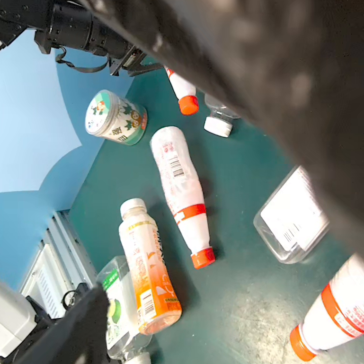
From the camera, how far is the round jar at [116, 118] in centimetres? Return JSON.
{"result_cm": 60.4}
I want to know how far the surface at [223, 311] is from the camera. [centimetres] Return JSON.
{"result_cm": 45.2}
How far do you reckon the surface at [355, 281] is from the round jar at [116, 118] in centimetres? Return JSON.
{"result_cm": 46.3}
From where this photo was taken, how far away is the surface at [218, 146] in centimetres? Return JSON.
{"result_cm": 50.3}
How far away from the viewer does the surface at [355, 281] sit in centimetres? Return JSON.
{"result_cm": 28.9}
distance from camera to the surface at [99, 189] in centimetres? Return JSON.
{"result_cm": 73.2}
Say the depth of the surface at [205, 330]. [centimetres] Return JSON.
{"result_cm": 47.1}
